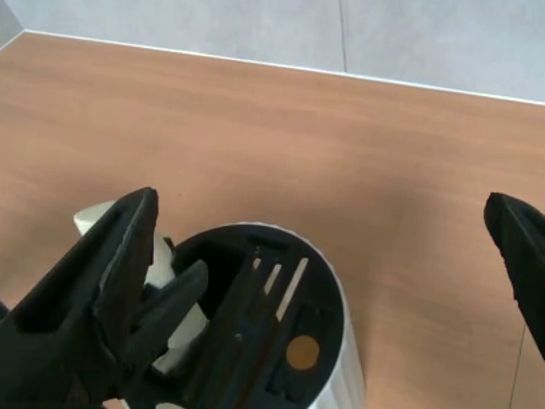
How far would I have to move to get from the point at <422, 34> to the point at <46, 48> in a straight line? I need it in metres. Tell me briefly.
Answer: Roughly 0.822 m in a straight line.
How far would I have to move to get from the point at <542, 186> to the point at <480, 266> in a straight line? I need it in metres. Tell me briefly.
Answer: Roughly 0.145 m in a straight line.
How far would I have to move to get from the point at <323, 92> to the point at <176, 393> in a straight line? I need it in metres. Tell me briefly.
Answer: Roughly 0.566 m in a straight line.
Which one's nearer, the point at <46, 48> or the point at <19, 238>? Tell me briefly.
Answer: The closer one is the point at <19, 238>.
Depth reading at the point at <542, 186>? I need it in metres. Tell me briefly.
Answer: 0.526 m.
Please tell me whether the point at <422, 34> or the point at <323, 92> is farther from the camera. Tell me briefly.
Answer: The point at <323, 92> is the more distant one.
